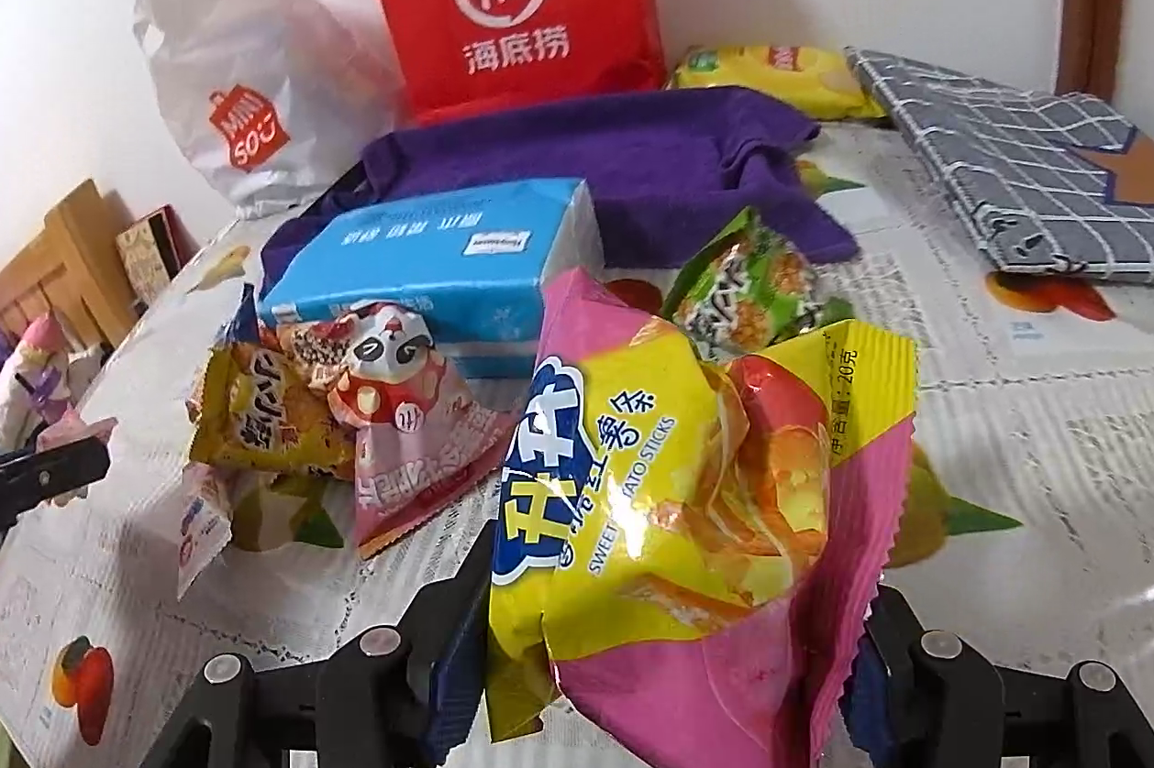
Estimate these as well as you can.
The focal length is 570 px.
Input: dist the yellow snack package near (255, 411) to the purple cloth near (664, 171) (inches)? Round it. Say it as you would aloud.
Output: twelve inches
